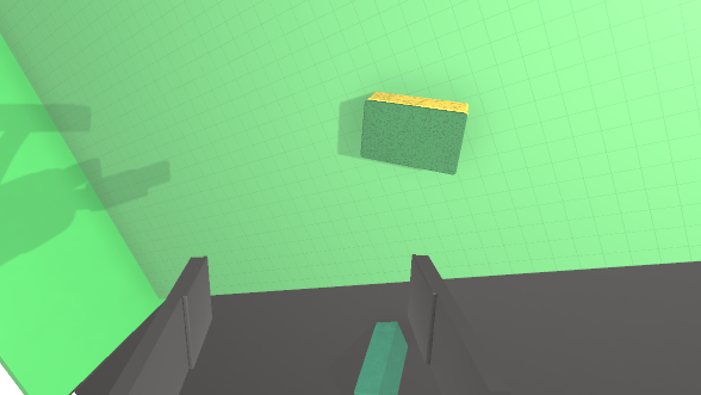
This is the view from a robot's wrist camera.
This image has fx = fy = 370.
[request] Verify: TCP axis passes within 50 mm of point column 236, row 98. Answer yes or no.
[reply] no
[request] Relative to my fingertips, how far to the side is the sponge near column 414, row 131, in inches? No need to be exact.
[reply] right by 4 in
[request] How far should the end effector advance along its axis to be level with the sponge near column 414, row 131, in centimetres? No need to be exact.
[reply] about 26 cm
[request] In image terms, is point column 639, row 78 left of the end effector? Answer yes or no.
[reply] no
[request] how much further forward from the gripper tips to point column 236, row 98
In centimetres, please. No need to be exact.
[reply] about 39 cm
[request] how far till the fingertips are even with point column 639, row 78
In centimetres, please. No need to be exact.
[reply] about 21 cm
